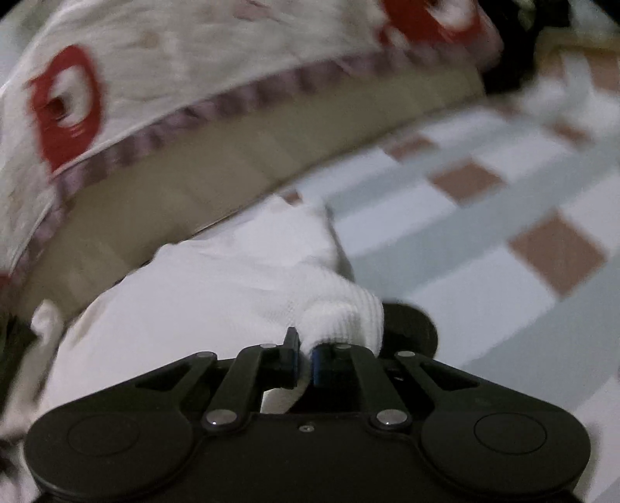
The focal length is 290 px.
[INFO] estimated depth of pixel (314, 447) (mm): 48
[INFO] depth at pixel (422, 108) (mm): 399
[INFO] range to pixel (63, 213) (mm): 400
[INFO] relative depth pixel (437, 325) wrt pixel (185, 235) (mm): -316
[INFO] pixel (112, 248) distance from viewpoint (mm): 474
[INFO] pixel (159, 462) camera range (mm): 38
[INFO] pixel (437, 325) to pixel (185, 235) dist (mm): 447
